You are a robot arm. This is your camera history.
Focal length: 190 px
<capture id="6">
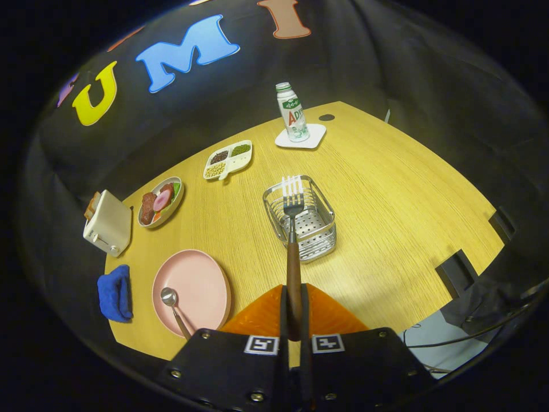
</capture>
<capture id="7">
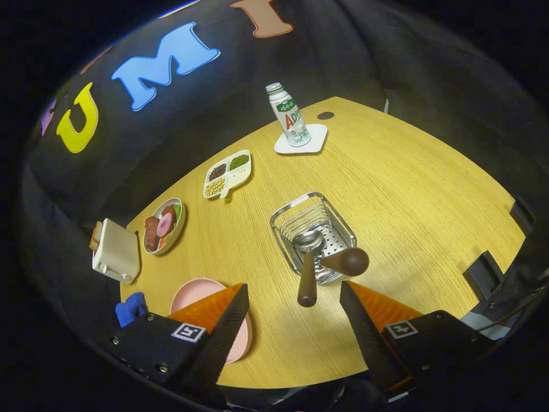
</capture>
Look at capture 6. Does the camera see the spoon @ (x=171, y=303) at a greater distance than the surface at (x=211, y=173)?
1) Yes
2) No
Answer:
2) No
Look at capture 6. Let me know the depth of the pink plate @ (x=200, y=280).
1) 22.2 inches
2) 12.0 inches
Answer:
2) 12.0 inches
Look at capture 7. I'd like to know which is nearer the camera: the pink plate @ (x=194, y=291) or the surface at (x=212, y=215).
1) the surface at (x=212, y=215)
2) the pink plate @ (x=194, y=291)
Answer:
2) the pink plate @ (x=194, y=291)
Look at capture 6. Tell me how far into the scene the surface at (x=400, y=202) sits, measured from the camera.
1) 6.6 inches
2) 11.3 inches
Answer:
2) 11.3 inches
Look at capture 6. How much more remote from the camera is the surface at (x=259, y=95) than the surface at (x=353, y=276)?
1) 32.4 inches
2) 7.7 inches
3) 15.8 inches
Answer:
3) 15.8 inches
